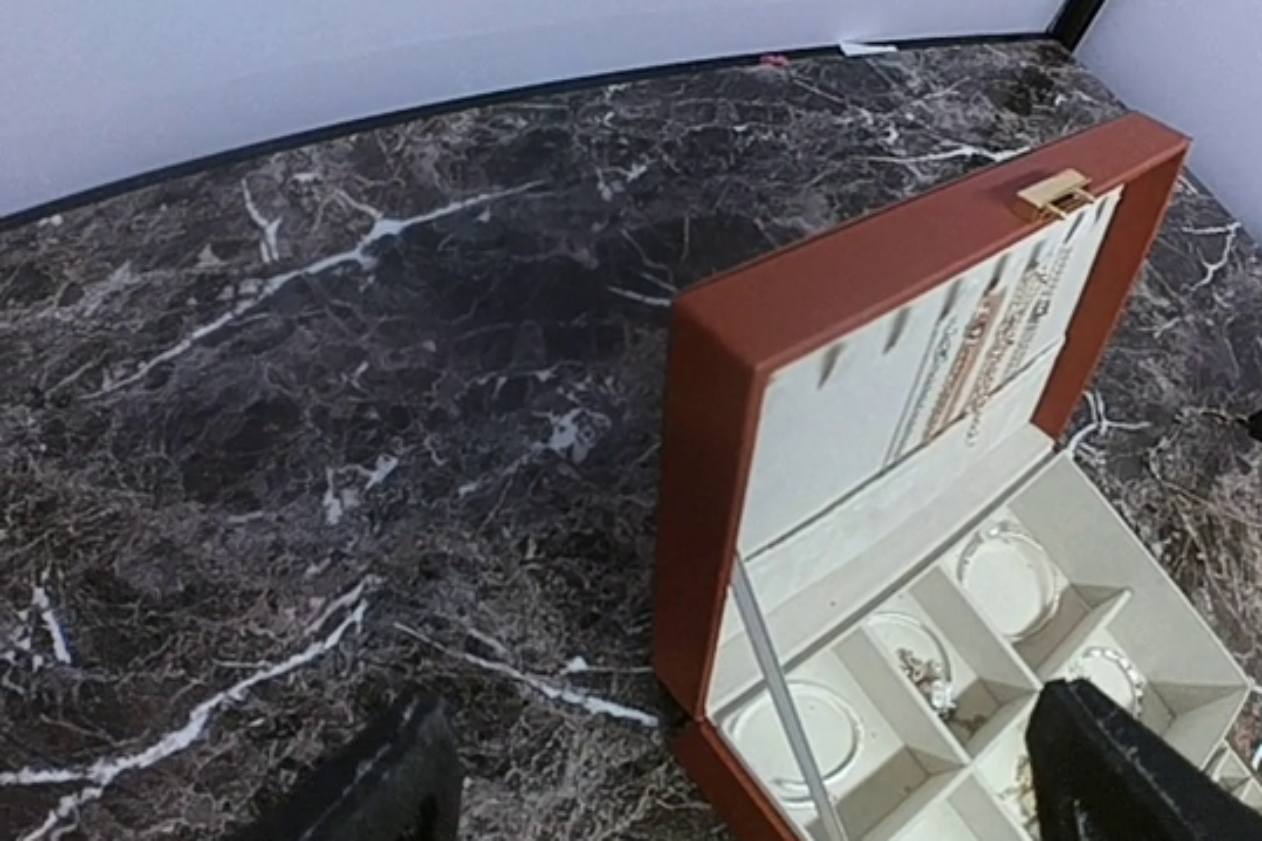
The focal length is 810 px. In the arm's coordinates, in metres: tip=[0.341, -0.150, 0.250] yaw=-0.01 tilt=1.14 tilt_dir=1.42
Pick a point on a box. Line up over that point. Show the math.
Box: at (886, 554)
Spot straight below the gripper: (574, 831)
Gap right in the picture ≈ 0.114 m
Gap up in the picture ≈ 0.110 m
Picture right, in the arm's axes = (cos(yaw), sin(yaw)) = (cos(-0.01), sin(-0.01)) = (1.000, -0.010)
Picture up, in the arm's axes = (-sin(yaw), cos(yaw)) = (0.010, 1.000)
Move = gap right · picture right + gap up · picture up = 0.114 · (1.000, -0.010) + 0.110 · (0.010, 1.000) = (0.115, 0.109) m
New position = tip + move = (0.341, -0.150) + (0.115, 0.109) = (0.456, -0.041) m
Distance to move = √(0.115² + 0.109²) = 0.158 m
Lined up to begin with (within 0.02 m)? 0.158 ≥ 0.02, so no
